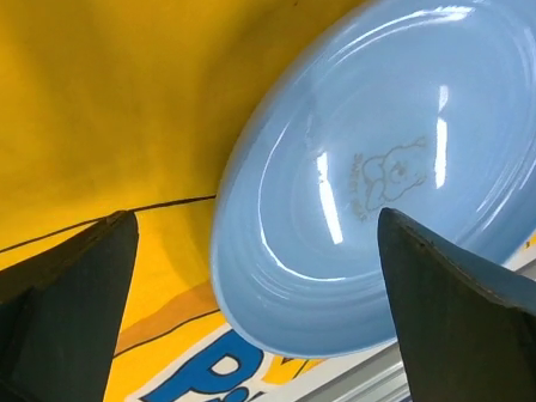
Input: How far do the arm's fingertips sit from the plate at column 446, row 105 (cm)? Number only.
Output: 11.6
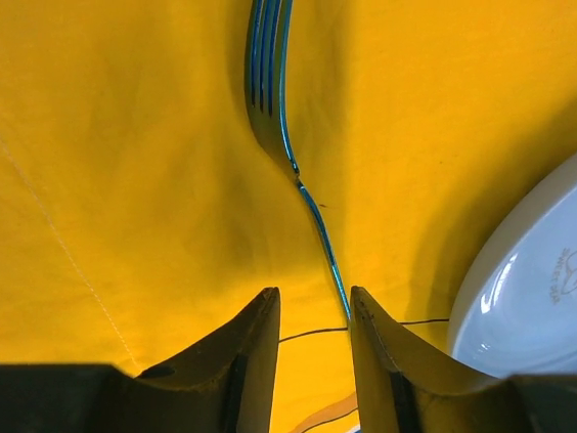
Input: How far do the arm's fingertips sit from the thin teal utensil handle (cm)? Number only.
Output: 3.5
